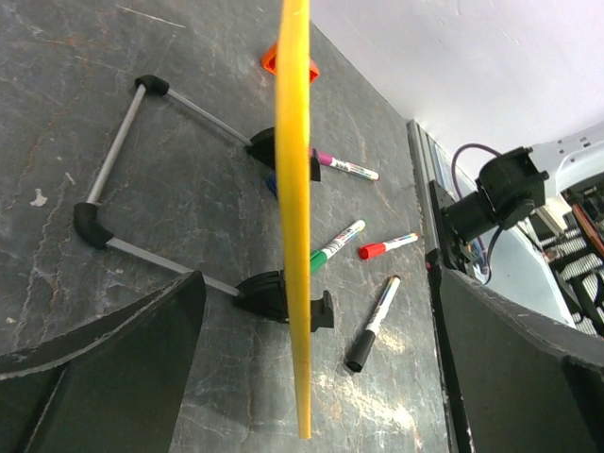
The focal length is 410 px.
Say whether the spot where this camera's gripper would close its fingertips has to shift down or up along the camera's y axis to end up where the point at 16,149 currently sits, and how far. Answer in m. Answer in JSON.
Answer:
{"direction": "up", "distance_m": 0.058}

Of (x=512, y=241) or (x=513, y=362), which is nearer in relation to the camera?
(x=513, y=362)

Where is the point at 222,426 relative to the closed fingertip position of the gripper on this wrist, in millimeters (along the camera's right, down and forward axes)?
(-49, 85, 65)

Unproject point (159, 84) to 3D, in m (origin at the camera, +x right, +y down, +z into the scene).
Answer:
(-0.107, -0.107, 0.315)

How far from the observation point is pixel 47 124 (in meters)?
0.239

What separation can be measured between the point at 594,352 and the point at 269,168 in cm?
31.8

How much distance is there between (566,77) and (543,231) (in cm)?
89.3

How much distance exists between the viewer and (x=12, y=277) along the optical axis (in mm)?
186

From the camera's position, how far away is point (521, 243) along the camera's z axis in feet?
3.141

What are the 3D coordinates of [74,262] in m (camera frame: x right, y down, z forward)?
(-0.112, 0.018, 0.207)

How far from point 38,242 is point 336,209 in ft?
0.883

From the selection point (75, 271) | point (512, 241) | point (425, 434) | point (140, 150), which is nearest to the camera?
point (75, 271)

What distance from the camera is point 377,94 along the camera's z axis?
746 millimetres

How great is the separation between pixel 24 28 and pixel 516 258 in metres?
0.876

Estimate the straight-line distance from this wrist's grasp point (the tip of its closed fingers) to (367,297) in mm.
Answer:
233

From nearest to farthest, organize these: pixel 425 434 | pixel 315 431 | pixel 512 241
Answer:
pixel 315 431, pixel 425 434, pixel 512 241

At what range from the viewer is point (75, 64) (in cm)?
27.6

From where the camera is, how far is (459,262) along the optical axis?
55.7 cm

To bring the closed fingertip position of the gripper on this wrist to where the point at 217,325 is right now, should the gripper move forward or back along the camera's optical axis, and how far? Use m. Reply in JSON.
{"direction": "forward", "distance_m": 0.096}

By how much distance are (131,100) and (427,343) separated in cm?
33.8

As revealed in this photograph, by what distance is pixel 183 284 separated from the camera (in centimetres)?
12.9

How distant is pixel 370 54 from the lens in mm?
747

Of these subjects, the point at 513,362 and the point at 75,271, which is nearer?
the point at 513,362

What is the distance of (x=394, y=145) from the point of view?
66.1cm

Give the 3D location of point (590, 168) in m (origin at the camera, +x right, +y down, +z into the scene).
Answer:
(0.376, -0.076, 0.506)

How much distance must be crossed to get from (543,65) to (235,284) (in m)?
0.759

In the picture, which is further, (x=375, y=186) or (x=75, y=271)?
(x=375, y=186)
